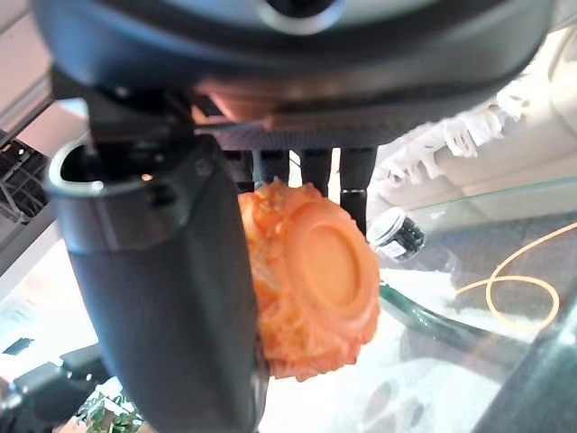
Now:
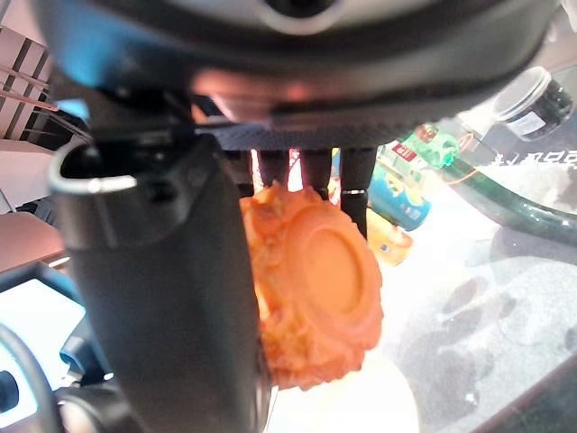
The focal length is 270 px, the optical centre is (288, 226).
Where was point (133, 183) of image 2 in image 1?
moved
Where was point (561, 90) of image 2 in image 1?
[415, 226]
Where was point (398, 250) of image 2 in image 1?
hidden
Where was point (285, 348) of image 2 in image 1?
moved
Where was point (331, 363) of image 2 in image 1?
moved
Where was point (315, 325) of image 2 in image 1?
moved
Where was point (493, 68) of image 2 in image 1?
on the gripper
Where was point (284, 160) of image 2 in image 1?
on the gripper
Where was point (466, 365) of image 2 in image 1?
out of view
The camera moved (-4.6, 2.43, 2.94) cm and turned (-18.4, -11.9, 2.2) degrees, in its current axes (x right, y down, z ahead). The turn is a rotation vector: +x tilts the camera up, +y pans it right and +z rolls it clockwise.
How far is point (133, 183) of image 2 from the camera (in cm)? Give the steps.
Same point in image 1: it moved, so can't triangulate
Estimated depth: about 4.2 cm
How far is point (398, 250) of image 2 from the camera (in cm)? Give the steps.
Same point in image 1: hidden, so can't triangulate
Estimated depth: about 41.7 cm
